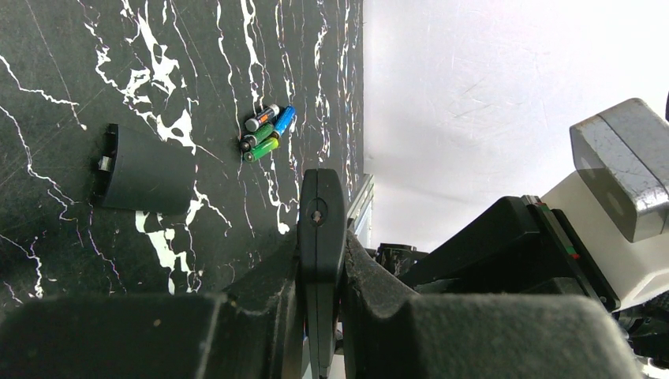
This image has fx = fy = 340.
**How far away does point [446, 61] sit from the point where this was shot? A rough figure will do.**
0.63 meters

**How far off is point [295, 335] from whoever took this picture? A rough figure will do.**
0.08 meters

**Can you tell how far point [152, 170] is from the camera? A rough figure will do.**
0.17 meters

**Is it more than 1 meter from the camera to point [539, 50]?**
no

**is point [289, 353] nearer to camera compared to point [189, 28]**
yes

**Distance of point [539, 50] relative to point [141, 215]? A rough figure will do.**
0.66 meters

